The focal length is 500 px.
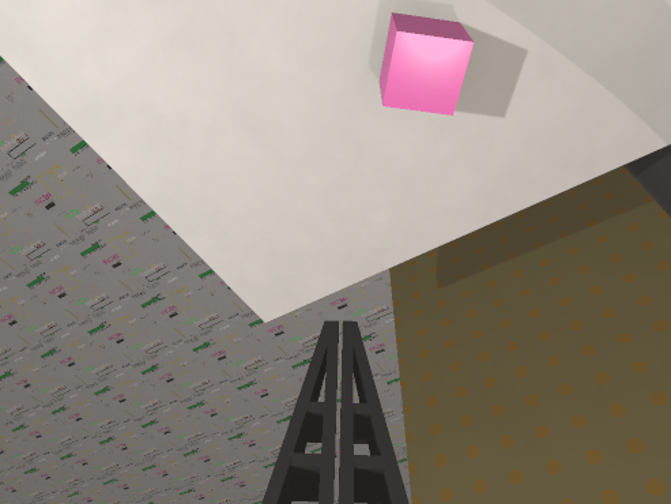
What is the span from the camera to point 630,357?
2.107 ft

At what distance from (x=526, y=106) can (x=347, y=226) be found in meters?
0.17

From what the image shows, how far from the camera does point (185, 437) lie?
7.015 feet

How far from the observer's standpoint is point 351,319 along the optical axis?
65.68 inches

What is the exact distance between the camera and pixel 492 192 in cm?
40.9

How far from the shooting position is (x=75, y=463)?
2293 millimetres

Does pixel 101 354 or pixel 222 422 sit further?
pixel 222 422

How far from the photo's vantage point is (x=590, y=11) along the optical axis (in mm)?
322

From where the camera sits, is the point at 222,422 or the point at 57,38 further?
the point at 222,422

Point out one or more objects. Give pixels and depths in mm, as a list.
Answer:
- cube (423,64): 300 mm

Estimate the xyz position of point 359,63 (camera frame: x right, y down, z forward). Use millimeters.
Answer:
(17, -133, 346)

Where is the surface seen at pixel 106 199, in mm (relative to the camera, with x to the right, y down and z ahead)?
(-643, -148, 1395)

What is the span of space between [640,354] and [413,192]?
0.43m

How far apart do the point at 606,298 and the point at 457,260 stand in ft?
0.92

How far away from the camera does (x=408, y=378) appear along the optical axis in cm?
81.7

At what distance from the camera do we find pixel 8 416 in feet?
6.79

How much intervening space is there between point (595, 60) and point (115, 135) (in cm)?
35.8

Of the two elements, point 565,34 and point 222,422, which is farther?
point 222,422
